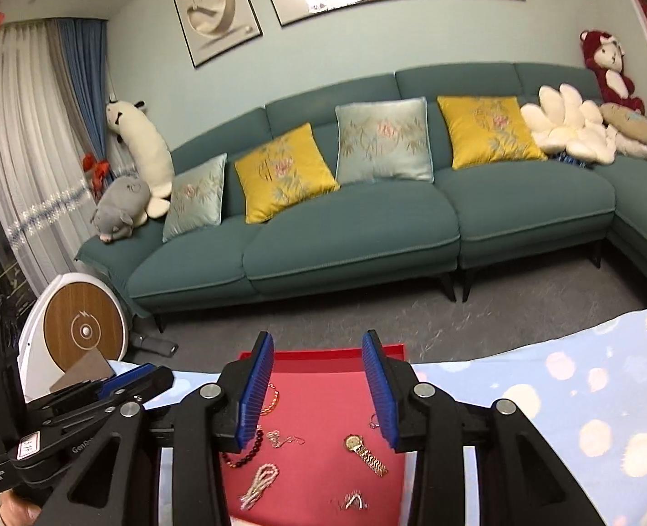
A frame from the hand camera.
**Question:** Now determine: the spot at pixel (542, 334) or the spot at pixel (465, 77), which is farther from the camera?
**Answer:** spot at pixel (465, 77)

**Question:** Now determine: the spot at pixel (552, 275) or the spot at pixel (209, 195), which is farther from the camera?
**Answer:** spot at pixel (209, 195)

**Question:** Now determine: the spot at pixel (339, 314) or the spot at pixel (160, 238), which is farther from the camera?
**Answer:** spot at pixel (160, 238)

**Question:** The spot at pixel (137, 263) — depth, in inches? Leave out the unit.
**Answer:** 46.8

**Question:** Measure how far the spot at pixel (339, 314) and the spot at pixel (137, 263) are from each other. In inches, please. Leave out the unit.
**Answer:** 40.4

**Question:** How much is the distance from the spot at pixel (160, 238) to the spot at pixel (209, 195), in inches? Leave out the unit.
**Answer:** 15.9

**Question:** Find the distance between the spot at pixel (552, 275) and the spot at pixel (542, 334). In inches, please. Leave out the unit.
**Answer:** 13.3

